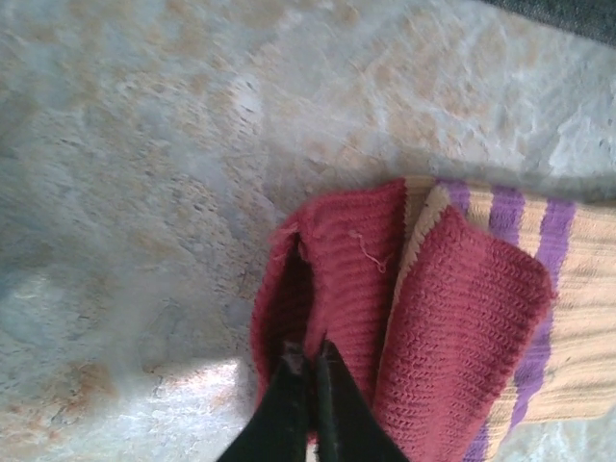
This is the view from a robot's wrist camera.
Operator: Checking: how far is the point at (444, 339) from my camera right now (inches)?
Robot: Around 3.9in
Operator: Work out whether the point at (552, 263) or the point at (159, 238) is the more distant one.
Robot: The point at (552, 263)
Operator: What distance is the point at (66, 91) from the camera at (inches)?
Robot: Around 3.0in
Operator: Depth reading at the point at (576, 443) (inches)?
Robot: Around 6.6in
